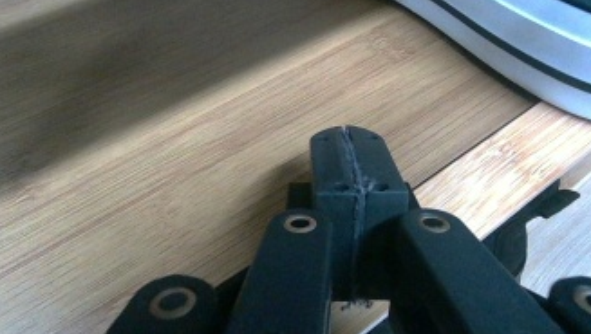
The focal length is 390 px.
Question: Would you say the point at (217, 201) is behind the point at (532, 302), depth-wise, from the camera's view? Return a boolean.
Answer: true

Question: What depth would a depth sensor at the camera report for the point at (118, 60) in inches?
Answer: around 5.7 inches

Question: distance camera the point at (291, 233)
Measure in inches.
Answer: around 2.7 inches

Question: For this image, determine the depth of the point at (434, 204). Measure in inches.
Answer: around 4.1 inches

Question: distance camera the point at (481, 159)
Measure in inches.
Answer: around 4.3 inches

